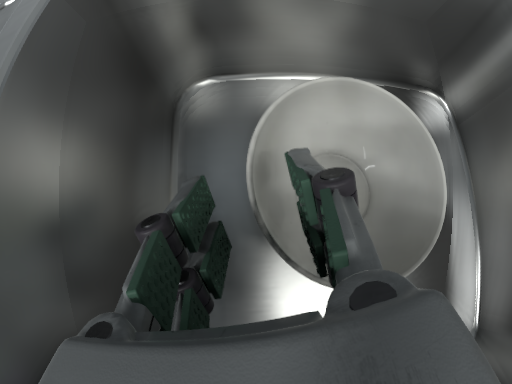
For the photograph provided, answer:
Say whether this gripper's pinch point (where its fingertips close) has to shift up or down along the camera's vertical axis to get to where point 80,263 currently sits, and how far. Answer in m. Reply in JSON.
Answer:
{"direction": "down", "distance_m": 0.017}

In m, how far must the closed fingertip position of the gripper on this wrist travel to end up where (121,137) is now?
0.091

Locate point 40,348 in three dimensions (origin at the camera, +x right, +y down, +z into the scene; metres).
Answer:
(-0.074, 0.054, 0.051)

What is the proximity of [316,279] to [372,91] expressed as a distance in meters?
0.143

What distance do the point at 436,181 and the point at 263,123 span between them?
0.139 meters

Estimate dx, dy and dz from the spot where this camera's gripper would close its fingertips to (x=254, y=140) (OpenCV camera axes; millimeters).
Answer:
(-1, -45, 22)

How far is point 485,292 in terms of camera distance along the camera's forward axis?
18.8 centimetres

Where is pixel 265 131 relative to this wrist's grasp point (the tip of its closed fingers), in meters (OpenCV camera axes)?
(0.006, -0.054, 0.036)

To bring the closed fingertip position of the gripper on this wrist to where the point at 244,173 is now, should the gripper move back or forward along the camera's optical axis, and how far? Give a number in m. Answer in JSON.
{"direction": "forward", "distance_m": 0.089}

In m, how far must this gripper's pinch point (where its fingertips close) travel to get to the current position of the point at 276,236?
0.035

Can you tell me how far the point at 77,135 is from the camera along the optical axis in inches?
3.53

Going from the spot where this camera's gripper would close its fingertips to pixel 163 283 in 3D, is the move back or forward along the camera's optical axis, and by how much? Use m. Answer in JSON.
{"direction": "back", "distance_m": 0.055}

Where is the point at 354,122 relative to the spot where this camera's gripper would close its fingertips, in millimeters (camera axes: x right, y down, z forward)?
(84, -73, 69)

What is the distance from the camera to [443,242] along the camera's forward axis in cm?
21.0

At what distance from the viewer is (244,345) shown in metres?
0.033

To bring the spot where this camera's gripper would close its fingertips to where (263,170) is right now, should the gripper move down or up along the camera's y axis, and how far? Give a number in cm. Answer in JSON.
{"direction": "up", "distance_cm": 2.8}

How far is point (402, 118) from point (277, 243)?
141 mm

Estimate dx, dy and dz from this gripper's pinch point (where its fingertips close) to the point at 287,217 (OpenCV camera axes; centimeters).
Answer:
(2.4, 0.6, 6.0)

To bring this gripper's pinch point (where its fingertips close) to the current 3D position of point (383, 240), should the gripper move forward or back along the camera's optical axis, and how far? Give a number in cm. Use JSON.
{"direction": "forward", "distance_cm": 5.2}

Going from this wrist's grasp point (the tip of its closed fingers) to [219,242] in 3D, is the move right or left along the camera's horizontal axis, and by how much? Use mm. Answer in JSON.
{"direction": "left", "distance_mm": 20}
